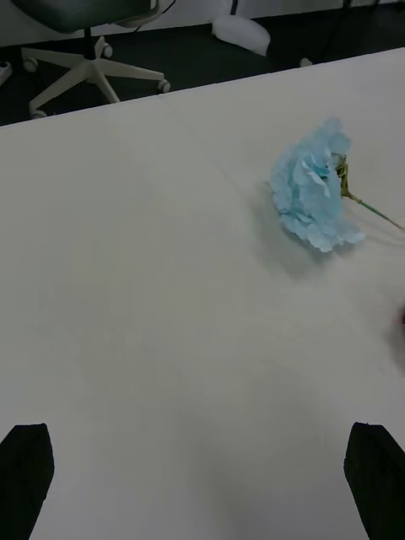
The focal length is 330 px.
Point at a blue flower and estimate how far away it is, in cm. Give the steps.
Position in the image: (313, 195)
Edge pixels: (306, 136), (322, 252)
Size in pixels = sqrt((322 - 306)**2 + (252 - 136)**2) = 117 px
True size ~ 13.9 cm
Depth = focal length * true size / size in pixels = 330 * 13.9 / 117 = 39.2 cm
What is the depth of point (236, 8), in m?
2.121
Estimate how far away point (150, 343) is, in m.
0.311
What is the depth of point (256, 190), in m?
0.439
